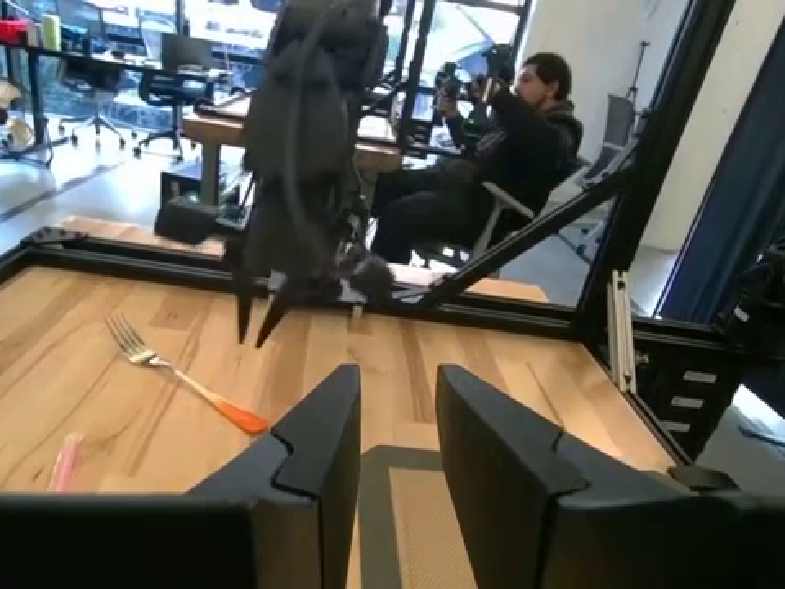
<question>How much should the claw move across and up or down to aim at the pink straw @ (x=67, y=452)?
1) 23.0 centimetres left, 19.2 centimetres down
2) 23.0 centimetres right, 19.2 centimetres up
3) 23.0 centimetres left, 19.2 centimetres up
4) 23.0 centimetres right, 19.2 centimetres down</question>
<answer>1</answer>
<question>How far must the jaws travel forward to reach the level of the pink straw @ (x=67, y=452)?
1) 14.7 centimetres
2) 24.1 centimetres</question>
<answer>2</answer>
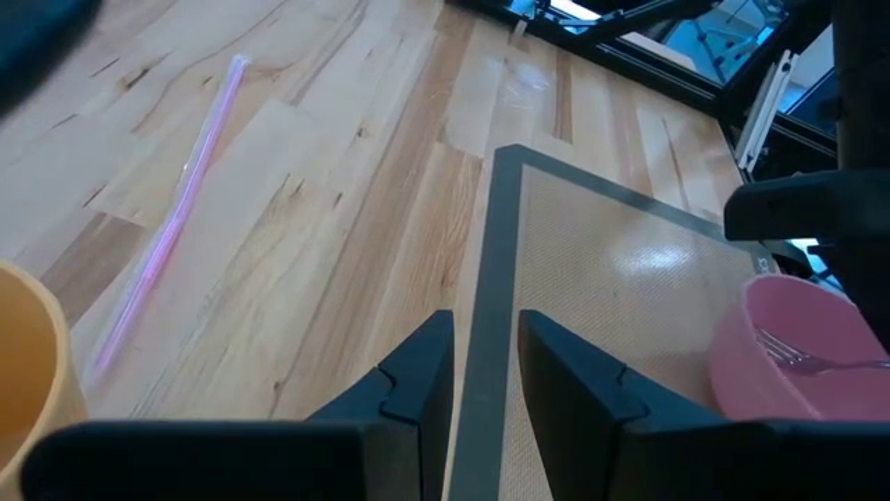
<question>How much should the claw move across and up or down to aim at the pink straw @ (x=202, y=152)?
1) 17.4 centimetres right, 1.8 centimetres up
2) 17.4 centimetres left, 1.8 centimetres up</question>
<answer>2</answer>
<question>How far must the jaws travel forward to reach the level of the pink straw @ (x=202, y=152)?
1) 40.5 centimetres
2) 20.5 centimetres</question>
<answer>2</answer>
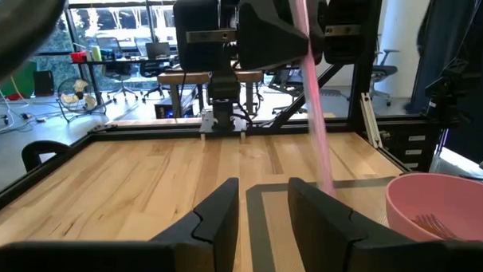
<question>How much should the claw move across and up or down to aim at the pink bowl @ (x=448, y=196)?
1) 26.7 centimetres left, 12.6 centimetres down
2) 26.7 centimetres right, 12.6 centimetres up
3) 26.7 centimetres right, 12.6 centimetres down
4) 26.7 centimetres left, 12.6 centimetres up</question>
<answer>3</answer>
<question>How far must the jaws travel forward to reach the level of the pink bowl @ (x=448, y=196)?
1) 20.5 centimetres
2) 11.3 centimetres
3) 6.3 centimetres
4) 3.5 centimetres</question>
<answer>1</answer>
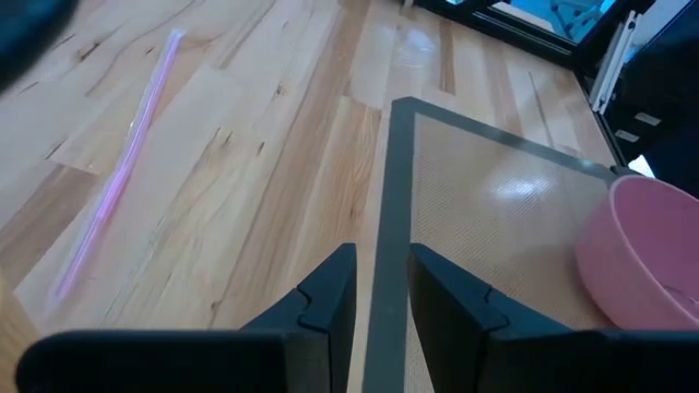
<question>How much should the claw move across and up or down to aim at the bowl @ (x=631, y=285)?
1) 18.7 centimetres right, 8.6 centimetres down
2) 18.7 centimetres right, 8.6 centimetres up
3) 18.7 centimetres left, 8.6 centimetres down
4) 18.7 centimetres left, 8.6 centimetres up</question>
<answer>1</answer>
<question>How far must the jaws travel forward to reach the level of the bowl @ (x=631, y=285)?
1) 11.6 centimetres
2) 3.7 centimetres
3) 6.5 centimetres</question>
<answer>1</answer>
